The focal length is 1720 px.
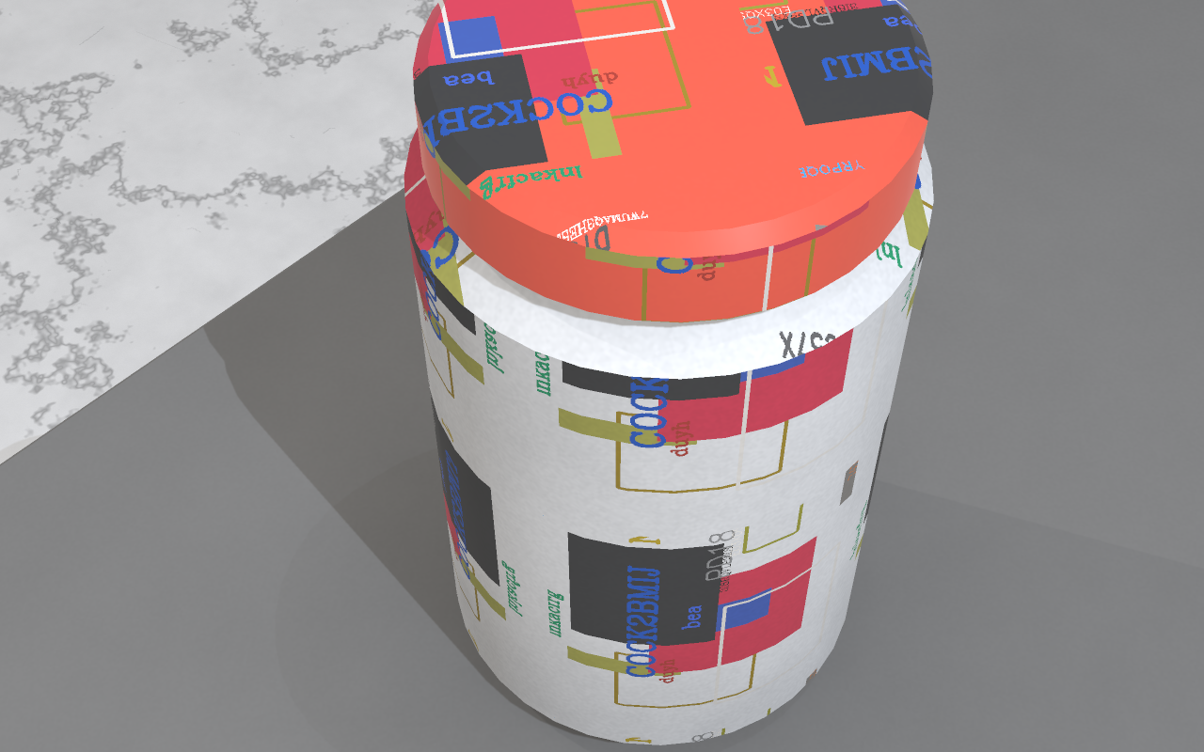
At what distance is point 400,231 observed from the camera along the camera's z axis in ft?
1.158

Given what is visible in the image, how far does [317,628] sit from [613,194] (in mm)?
132

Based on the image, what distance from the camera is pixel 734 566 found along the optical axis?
236mm

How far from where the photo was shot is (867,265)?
0.679 feet

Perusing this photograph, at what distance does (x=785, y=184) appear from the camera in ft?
0.631

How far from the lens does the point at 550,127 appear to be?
0.650 ft

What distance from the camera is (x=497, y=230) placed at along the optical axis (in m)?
0.196

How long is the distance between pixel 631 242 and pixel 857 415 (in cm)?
5.1

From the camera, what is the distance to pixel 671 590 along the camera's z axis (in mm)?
238

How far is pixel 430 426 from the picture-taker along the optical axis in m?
0.322

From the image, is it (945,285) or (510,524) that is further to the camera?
(945,285)

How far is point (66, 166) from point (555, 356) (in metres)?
1.358

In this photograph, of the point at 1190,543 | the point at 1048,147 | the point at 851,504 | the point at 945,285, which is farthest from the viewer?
the point at 1048,147

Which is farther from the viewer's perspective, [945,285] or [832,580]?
[945,285]

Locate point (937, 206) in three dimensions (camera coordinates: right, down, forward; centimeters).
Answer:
(6.9, -3.5, 35.7)

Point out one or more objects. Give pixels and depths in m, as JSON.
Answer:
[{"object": "jar", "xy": [663, 336], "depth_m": 0.200}]

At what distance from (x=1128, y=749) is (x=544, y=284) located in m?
0.144

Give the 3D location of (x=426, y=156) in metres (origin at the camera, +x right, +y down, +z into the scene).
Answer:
(-0.021, -0.026, 0.205)
